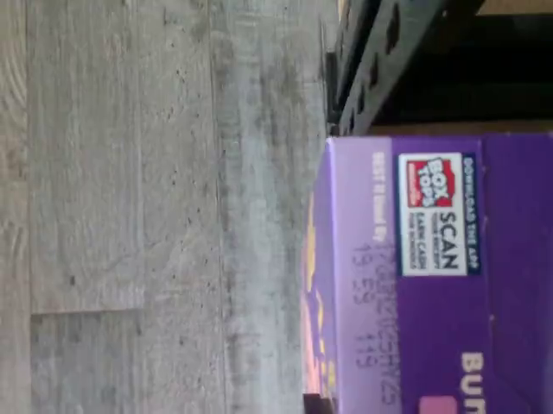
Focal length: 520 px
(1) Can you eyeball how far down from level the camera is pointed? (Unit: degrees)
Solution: 84
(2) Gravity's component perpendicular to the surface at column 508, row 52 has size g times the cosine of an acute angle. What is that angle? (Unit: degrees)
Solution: 48
